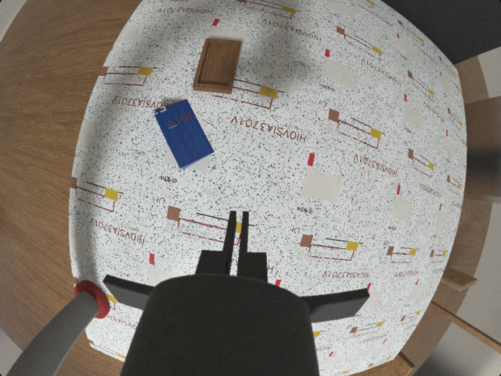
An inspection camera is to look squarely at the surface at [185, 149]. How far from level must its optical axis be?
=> 63 deg.
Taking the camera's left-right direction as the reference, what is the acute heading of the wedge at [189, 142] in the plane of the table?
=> 62 deg.
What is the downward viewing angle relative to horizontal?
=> 83 deg.
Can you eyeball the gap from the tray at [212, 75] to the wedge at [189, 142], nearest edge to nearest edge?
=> 17 millimetres.
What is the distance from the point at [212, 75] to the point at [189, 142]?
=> 113 millimetres.
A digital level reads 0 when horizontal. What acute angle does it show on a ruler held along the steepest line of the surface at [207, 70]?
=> 0 deg.
